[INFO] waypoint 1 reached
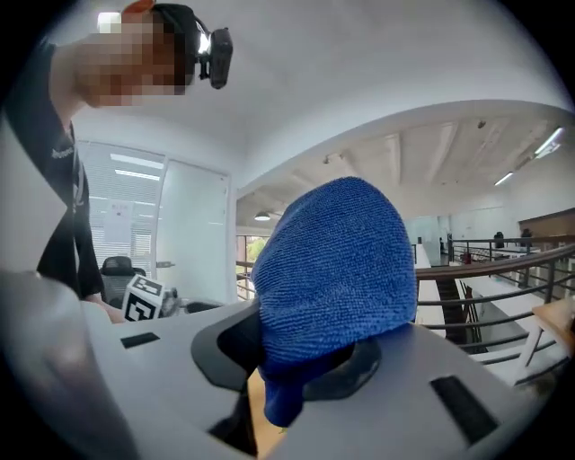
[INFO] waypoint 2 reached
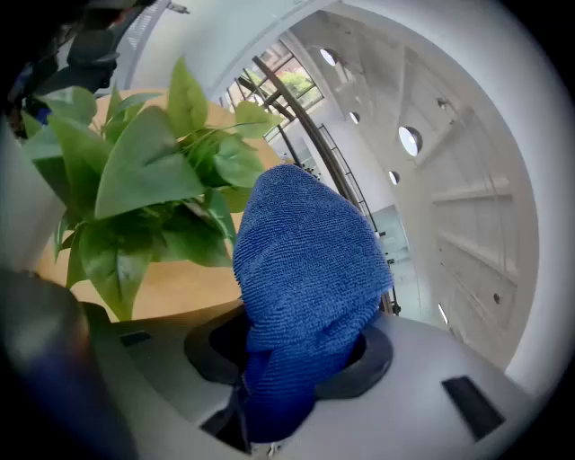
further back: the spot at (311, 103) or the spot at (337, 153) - the spot at (337, 153)
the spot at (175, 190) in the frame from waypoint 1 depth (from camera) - 1.40 metres
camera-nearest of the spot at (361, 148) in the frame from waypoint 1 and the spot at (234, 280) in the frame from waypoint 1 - the spot at (234, 280) in the frame from waypoint 1
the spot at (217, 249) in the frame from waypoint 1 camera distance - 1.78 metres
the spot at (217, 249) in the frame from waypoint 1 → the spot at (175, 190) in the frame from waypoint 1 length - 0.96 metres
